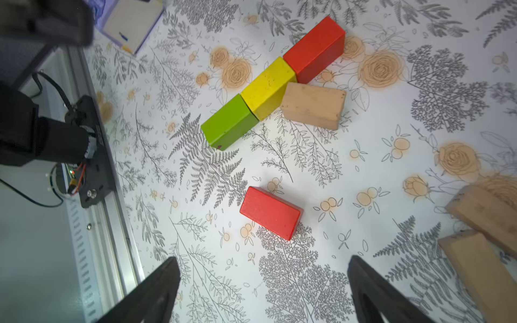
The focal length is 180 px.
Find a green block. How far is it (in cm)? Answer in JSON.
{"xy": [230, 122], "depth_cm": 21.7}
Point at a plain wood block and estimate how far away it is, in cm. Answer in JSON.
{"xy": [311, 104], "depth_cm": 18.7}
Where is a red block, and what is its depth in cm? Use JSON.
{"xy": [320, 47], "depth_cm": 19.6}
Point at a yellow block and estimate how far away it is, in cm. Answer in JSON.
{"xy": [262, 94], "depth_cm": 21.0}
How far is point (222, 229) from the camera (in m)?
0.231
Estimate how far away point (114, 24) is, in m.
0.297
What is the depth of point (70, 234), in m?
0.334
